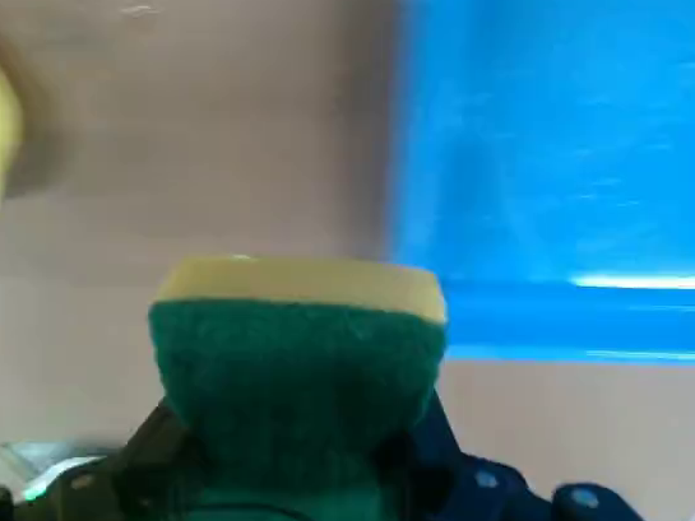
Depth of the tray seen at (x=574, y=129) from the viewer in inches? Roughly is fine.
roughly 10 in

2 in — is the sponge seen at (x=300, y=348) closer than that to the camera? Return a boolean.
false

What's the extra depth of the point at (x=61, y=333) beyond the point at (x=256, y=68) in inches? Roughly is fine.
roughly 6 in

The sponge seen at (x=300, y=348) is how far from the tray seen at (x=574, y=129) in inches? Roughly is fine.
roughly 8 in

